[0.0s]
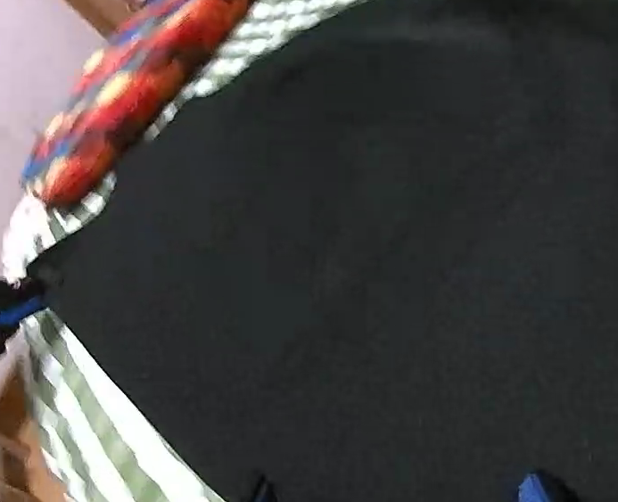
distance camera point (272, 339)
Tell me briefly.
The range from the camera to point (272, 339) is 7.3in.
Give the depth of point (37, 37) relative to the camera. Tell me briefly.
Along the camera's viewing axis, point (37, 37) is 61.0in out.
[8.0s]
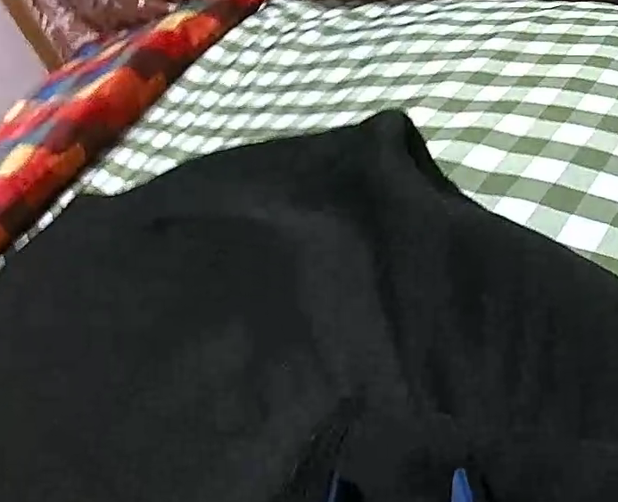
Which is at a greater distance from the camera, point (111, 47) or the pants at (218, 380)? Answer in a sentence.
Measured from the camera, the farther of point (111, 47) and the pants at (218, 380) is point (111, 47).
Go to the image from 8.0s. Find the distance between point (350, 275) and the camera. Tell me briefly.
The range from the camera to point (350, 275) is 6.3in.
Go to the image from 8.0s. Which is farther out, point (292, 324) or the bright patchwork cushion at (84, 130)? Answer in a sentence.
Of point (292, 324) and the bright patchwork cushion at (84, 130), the one farther from the camera is the bright patchwork cushion at (84, 130).
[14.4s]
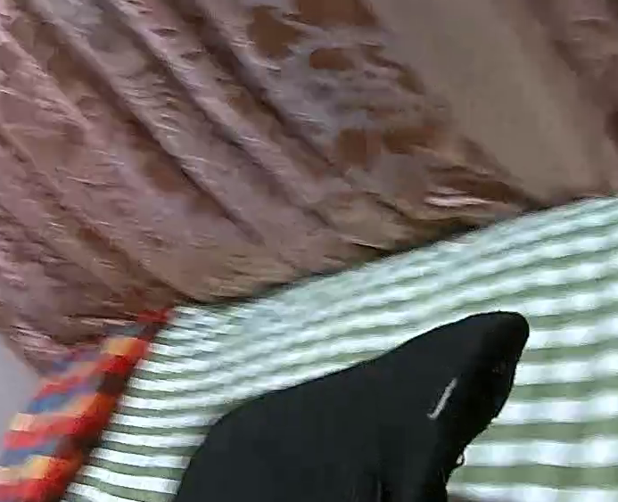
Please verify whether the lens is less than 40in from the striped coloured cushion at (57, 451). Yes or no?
yes
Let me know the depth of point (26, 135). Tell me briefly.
The scene depth at point (26, 135) is 24.9in.
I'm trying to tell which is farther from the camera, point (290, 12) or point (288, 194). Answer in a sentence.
Of point (290, 12) and point (288, 194), the one with the larger depth is point (288, 194).
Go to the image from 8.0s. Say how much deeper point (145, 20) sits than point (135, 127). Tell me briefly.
Point (145, 20) sits deeper in the scene than point (135, 127), by 9.6in.
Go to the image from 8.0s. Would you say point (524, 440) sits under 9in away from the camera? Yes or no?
yes
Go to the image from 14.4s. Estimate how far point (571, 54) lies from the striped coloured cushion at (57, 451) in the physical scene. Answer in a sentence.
In the real scene, the striped coloured cushion at (57, 451) and point (571, 54) are separated by 28.3in, point to point.
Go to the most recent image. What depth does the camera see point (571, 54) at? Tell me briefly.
The camera is separated from point (571, 54) by 13.0in.
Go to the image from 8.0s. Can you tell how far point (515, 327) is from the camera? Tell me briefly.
The range from the camera to point (515, 327) is 4.9in.
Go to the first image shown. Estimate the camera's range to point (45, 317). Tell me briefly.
From the lens, point (45, 317) is about 16.0in away.
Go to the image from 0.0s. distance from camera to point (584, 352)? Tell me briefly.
Looking through the camera, point (584, 352) is about 4.4in away.
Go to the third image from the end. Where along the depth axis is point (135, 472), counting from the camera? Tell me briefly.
The depth of point (135, 472) is 8.7in.
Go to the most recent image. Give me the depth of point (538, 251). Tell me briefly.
The scene depth at point (538, 251) is 15.0in.
